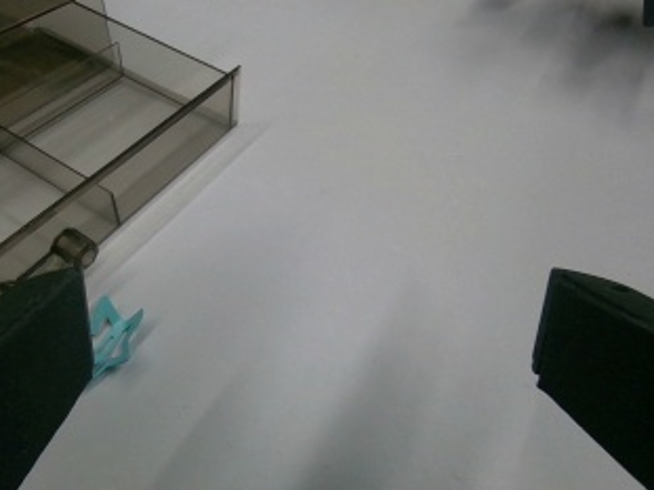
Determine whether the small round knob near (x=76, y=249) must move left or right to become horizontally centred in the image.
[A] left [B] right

[B] right

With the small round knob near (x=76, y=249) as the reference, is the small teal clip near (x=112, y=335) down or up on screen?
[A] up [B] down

[B] down

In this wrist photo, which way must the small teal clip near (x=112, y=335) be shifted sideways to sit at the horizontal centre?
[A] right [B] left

[A] right

